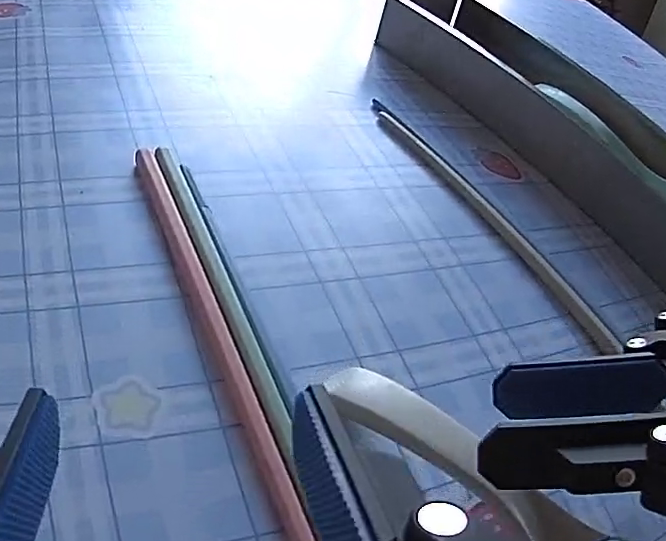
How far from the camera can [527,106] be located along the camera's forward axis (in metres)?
0.327

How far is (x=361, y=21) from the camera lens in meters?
0.434

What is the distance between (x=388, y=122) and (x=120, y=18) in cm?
17.7

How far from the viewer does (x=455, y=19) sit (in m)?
0.443

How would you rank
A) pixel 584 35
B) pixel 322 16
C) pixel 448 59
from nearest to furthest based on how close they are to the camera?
pixel 448 59 < pixel 322 16 < pixel 584 35

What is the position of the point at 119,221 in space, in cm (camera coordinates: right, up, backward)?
(-7.8, 1.8, -21.7)

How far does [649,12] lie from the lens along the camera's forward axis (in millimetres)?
1957

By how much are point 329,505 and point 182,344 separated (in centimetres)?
10.6

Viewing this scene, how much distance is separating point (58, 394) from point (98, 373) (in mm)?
14

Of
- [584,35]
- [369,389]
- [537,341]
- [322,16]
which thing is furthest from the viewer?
[584,35]

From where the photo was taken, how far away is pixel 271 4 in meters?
0.414

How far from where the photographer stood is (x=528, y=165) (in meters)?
0.341

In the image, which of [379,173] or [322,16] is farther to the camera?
[322,16]

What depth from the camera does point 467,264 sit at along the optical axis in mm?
258

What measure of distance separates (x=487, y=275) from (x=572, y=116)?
11.8 centimetres

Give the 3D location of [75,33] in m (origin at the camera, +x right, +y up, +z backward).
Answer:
(-0.143, 0.139, -0.314)

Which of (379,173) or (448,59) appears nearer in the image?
(379,173)

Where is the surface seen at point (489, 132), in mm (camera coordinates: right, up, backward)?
(96, 80, -355)

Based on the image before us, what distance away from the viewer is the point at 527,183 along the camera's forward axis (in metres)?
0.325

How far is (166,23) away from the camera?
0.351 meters

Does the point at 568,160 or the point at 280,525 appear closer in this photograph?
the point at 280,525

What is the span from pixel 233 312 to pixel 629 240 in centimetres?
22.2

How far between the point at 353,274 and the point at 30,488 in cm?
16.0
